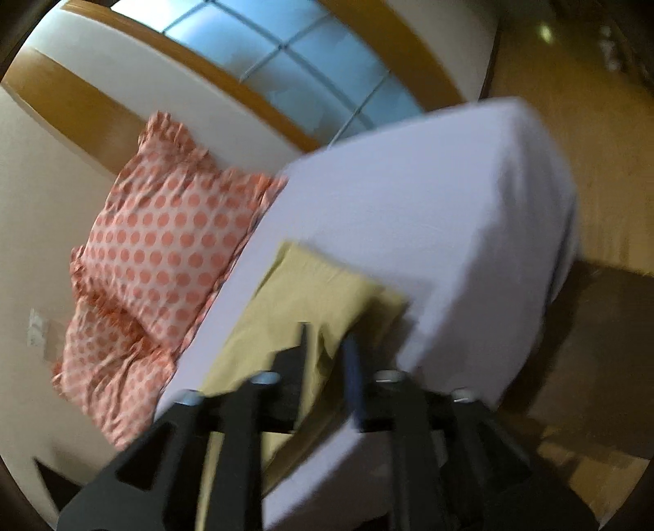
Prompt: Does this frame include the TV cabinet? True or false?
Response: false

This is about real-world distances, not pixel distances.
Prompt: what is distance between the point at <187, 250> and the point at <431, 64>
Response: Estimated: 1.433 metres.

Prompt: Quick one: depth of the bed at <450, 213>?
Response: I'd estimate 0.139 metres.

